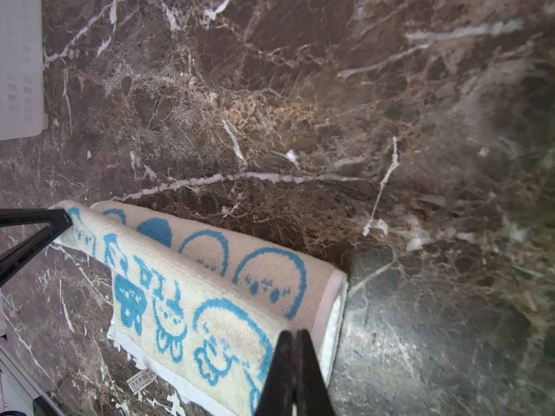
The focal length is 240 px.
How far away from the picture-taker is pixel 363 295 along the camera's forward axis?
5.83 inches

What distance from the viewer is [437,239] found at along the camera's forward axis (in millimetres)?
124

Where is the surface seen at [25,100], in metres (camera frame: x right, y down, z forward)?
(-0.299, -0.120, 0.308)

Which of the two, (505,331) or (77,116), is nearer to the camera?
(505,331)

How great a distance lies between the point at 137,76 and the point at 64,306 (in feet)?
1.132

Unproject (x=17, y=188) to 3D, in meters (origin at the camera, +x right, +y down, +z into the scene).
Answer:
(-0.420, -0.030, 0.421)

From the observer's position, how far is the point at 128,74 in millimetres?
241

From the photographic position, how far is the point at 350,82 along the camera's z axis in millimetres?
138

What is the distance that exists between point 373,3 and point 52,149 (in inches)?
16.18

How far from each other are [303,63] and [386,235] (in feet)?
0.366

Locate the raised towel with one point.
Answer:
(211, 289)

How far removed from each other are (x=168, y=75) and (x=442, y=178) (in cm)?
22.1

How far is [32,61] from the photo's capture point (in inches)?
12.11

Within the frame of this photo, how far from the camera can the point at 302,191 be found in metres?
0.161

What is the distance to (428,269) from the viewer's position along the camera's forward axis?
0.128 m

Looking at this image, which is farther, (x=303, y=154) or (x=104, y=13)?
(x=104, y=13)

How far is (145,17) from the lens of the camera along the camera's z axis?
0.721 feet

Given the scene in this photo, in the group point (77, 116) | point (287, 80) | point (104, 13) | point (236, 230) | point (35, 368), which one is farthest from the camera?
point (35, 368)
